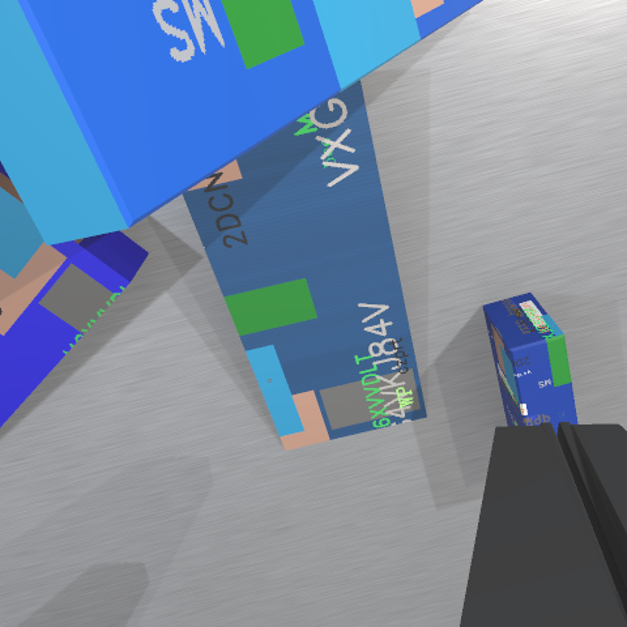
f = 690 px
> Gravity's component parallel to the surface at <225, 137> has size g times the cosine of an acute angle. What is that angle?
25°
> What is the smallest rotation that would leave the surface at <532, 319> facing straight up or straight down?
90°
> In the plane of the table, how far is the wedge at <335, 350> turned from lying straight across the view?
76°
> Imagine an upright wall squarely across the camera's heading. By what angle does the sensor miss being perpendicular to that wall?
24°
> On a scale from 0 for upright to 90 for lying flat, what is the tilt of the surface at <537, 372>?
90°
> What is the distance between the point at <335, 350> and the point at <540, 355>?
0.07 m
